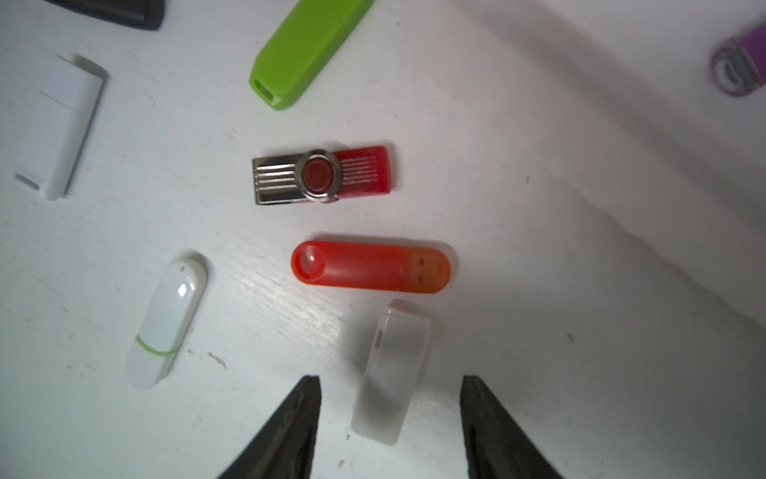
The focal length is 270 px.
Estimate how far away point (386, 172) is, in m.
0.102
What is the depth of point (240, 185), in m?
0.112
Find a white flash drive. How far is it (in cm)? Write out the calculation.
Pixel: (176, 296)
Edges: (137, 387), (193, 259)
Size in the image = √((193 − 137)² + (387 − 259)²) = 140 px
Actual size ≈ 5.8 cm
Depth = focal length × actual size / size in the image = 270 × 5.8 / 140 = 11.2 cm
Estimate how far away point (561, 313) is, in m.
0.108
